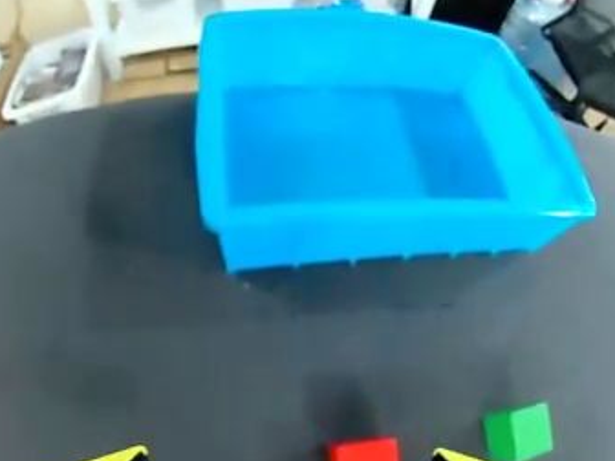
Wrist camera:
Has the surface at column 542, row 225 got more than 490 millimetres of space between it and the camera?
No

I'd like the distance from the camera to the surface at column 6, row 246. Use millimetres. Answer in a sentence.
In camera coordinates, the surface at column 6, row 246 has a depth of 207 millimetres.

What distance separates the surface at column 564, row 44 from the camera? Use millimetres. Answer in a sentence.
The z-distance from the camera to the surface at column 564, row 44 is 1120 millimetres.

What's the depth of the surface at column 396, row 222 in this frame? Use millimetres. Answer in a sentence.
The surface at column 396, row 222 lies at roughly 177 millimetres from the camera.

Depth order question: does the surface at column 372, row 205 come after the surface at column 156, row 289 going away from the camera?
No

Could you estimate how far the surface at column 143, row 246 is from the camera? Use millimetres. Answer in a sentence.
The distance between the lens and the surface at column 143, row 246 is 221 millimetres.

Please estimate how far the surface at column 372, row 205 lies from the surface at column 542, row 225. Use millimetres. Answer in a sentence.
The distance separating the surface at column 372, row 205 and the surface at column 542, row 225 is roughly 125 millimetres.

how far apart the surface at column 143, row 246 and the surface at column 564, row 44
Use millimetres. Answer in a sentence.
In the real scene, the surface at column 143, row 246 and the surface at column 564, row 44 are separated by 1600 millimetres, point to point.

